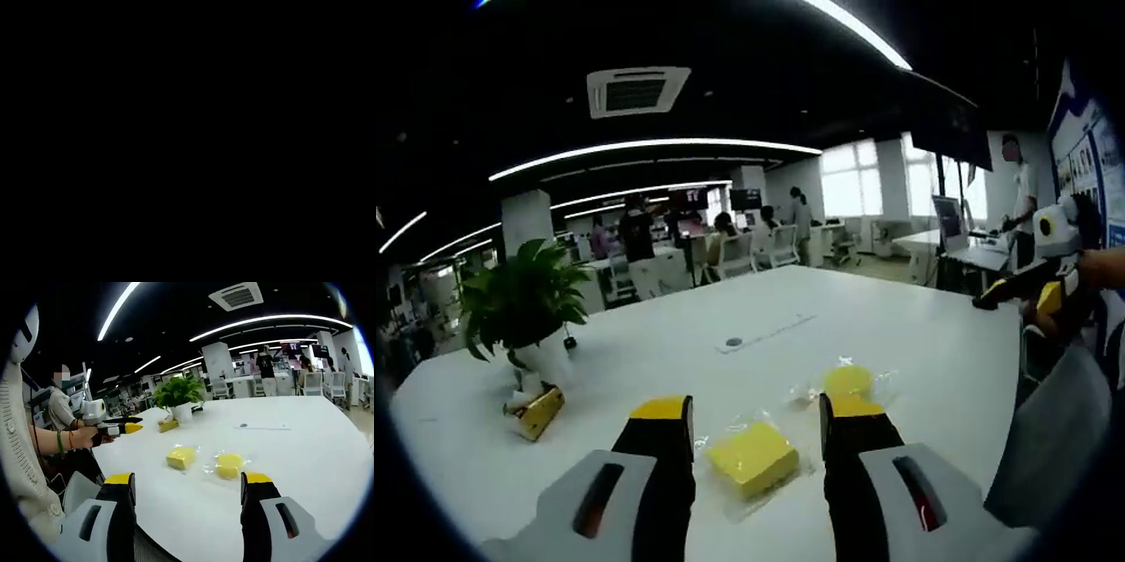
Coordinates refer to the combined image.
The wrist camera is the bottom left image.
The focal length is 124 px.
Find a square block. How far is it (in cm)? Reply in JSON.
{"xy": [181, 456], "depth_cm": 41.4}
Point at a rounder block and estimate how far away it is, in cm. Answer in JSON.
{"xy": [229, 464], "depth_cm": 31.6}
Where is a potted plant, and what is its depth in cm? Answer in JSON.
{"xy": [178, 393], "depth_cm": 77.7}
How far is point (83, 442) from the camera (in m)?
0.261
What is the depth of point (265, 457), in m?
0.331
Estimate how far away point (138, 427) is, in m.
0.330
